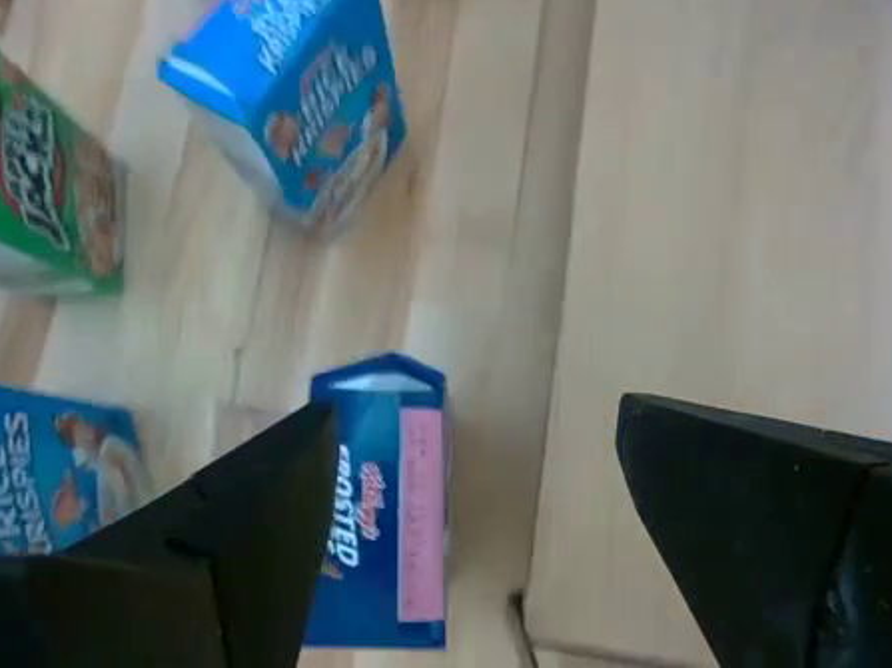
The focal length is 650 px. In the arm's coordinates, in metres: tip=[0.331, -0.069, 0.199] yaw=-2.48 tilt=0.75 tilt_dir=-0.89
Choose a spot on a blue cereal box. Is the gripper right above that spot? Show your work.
Blue cereal box: pixel (384, 499)
Where the gripper would land: (450, 527)
Error right in the image ≈ -0.020 m
Error up in the image ≈ -0.003 m
Image right, in the arm's axes = (cos(yaw), sin(yaw)) = (cos(-2.48), sin(-2.48)) = (-0.789, -0.614)
Image up, in the arm's axes = (-sin(yaw), cos(yaw)) = (0.614, -0.789)
Move = error right · image right + error up · image up = -0.020 · (-0.789, -0.614) + (-0.003) · (0.614, -0.789) = (0.014, 0.015) m
Target = tip + move = (0.331, -0.069) + (0.014, 0.015) = (0.345, -0.054) m
Distance to move = √(0.014² + 0.015²) = 0.021 m
Lined up (within 0.02 m)? 0.021 ≥ 0.02, so no
